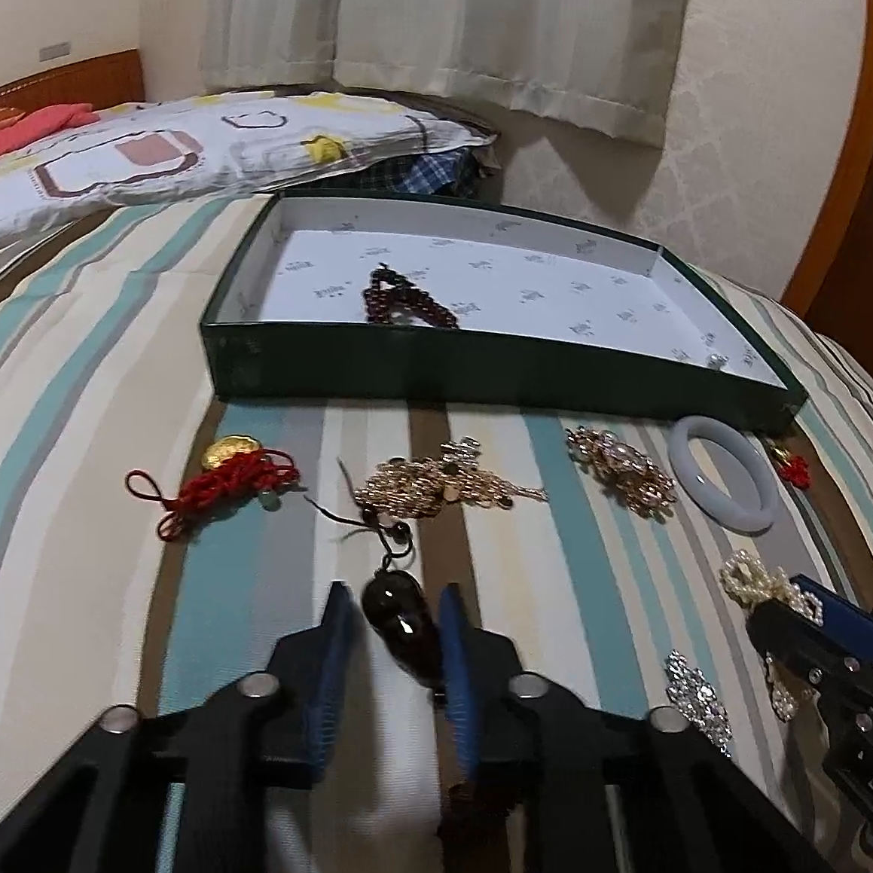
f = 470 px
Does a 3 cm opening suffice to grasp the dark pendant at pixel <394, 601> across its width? Yes.
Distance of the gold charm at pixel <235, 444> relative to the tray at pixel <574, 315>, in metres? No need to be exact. 0.22 m.
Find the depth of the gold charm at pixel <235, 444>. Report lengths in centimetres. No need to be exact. 16 cm.
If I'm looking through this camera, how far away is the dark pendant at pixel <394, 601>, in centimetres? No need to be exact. 12 cm.
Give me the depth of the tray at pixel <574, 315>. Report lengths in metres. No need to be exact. 0.27 m.
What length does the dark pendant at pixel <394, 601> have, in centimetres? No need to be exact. 3 cm.
